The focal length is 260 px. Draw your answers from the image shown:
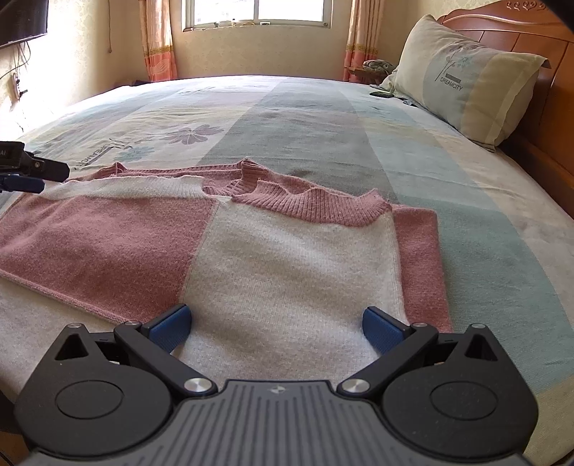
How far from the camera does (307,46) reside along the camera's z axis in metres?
1.910

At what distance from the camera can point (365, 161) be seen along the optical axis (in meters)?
0.343

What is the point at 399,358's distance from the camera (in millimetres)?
67

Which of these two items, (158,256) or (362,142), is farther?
(362,142)

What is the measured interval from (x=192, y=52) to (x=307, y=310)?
2798 millimetres

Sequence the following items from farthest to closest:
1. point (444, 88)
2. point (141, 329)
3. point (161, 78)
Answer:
1. point (161, 78)
2. point (444, 88)
3. point (141, 329)

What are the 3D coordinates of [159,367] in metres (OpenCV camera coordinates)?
(-0.032, 0.033, 0.062)

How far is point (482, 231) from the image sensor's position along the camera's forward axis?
0.760 ft

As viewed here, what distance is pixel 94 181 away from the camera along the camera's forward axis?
0.248 m

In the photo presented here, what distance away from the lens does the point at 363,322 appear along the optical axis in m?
0.136

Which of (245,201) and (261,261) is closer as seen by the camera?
(261,261)

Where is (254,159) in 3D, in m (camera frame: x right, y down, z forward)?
(-0.030, -0.110, 0.330)

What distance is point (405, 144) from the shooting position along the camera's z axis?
0.422m

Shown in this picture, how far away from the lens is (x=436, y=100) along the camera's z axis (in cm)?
64.4

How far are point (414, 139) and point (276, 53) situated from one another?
7.175 ft

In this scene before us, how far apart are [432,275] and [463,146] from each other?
1.672 ft

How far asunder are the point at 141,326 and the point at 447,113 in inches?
34.39

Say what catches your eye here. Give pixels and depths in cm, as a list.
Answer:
- pink-and-white sweater [251,251]: 17.4 cm
- bed [466,215]: 25.3 cm
